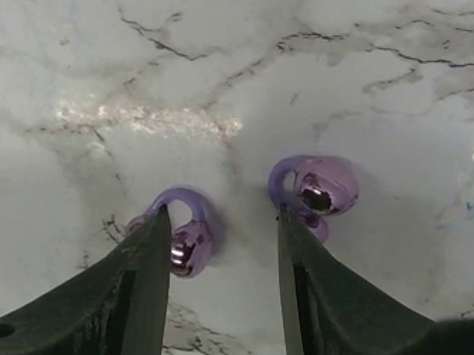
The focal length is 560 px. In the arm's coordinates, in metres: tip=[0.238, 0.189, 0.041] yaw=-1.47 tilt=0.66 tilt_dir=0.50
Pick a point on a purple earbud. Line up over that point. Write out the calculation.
Purple earbud: at (324, 184)
Spot straight below the gripper: (252, 194)
Offset right in the picture ≈ 0.025 m
Offset up in the picture ≈ 0.010 m
Picture right, in the arm's axes = (cos(yaw), sin(yaw)) = (cos(-1.47), sin(-1.47)) = (0.101, -0.995)
Picture up, in the arm's axes = (-sin(yaw), cos(yaw)) = (0.995, 0.101)
Move = offset right × picture right + offset up × picture up = 0.025 × (0.101, -0.995) + 0.010 × (0.995, 0.101) = (0.012, -0.024) m
Goal = tip + move = (0.238, 0.189) + (0.012, -0.024) = (0.250, 0.165) m
Length of the move = √(0.012² + (-0.024)²) = 0.027 m
Lined up before the move (within 0.02 m)? 0.027 ≥ 0.02, so no
